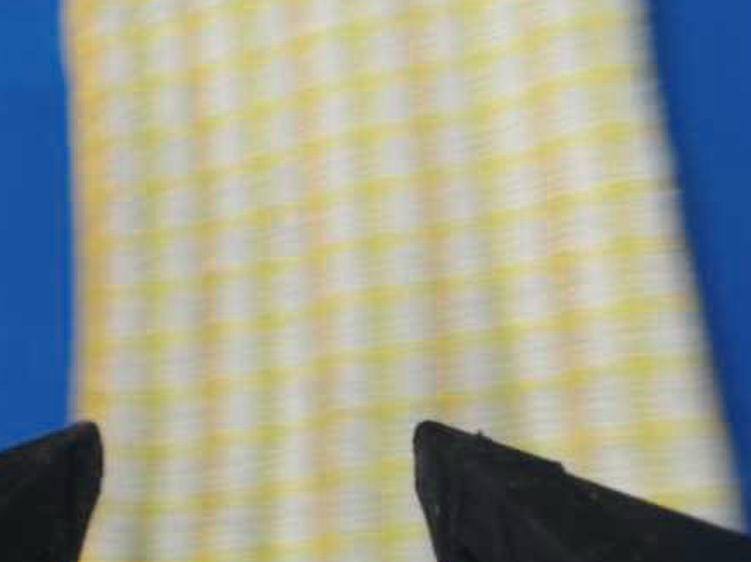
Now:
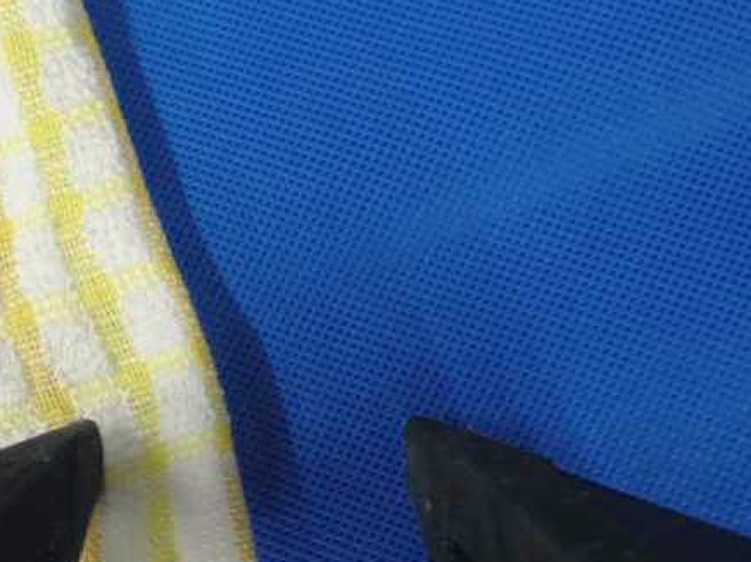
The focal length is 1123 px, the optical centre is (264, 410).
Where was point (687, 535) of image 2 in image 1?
on the gripper
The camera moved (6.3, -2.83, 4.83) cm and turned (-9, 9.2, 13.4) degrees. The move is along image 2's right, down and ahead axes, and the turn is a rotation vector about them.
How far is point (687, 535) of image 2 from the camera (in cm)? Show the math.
Same point in image 1: it moves with the camera, so can't triangulate
Estimated depth ≈ 10.0 cm
